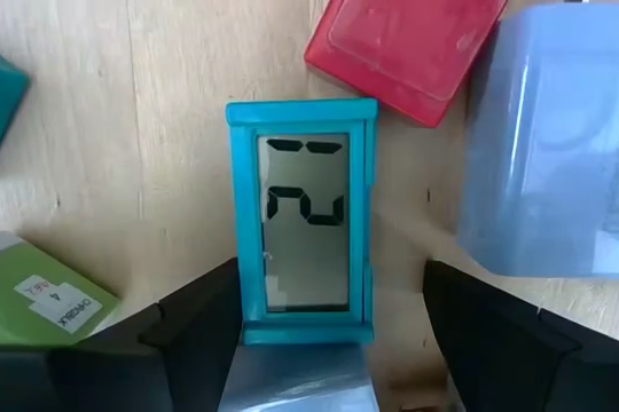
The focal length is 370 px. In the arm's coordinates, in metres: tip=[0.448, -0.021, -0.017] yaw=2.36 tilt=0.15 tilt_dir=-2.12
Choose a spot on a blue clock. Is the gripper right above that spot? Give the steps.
Blue clock: at (303, 223)
Going straight down, the gripper lands at: (334, 274)
Error right in the picture: about -0.009 m
Error up in the picture: about 0.019 m
Picture right, in the arm's axes = (cos(yaw), sin(yaw)) = (cos(2.36), sin(2.36)) = (-0.710, 0.704)
Picture up, in the arm's axes = (-sin(yaw), cos(yaw)) = (-0.704, -0.710)
Move = error right * picture right + error up * picture up = -0.009 * (-0.710, 0.704) + 0.019 * (-0.704, -0.710) = (-0.007, -0.020) m
Goal = tip + move = (0.448, -0.021) + (-0.007, -0.020) = (0.441, -0.041) m
Distance to move = sqrt((-0.007)^2 + (-0.020)^2) = 0.021 m
Lined up (within 0.02 m)? 0.021 >= 0.02, so no
